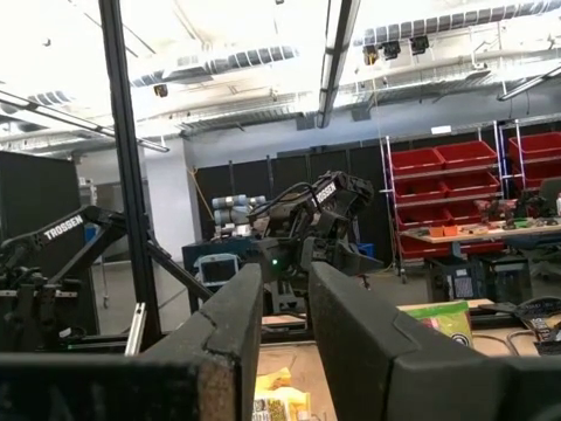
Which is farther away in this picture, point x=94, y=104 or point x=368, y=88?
point x=368, y=88
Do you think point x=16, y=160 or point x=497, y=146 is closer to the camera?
point x=16, y=160
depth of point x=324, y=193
around 0.79 metres
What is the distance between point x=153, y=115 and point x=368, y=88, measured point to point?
around 2.69 metres
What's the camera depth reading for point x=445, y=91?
around 5.04 metres
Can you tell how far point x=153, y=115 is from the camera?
around 4.42 metres
